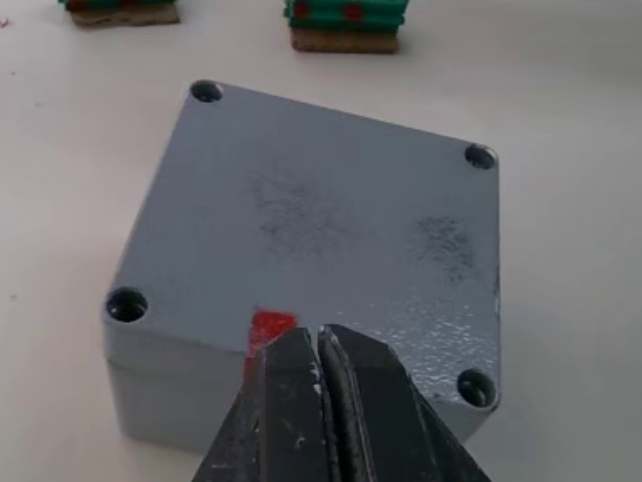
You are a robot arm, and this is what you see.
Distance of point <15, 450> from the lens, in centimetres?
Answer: 13.2 centimetres
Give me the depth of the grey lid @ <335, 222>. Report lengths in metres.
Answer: 0.133 metres
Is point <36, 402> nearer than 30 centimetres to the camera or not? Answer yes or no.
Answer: yes
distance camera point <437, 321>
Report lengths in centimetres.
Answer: 12.1 centimetres
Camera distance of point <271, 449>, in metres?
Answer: 0.063 metres
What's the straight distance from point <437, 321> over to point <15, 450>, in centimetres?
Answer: 9.2 centimetres
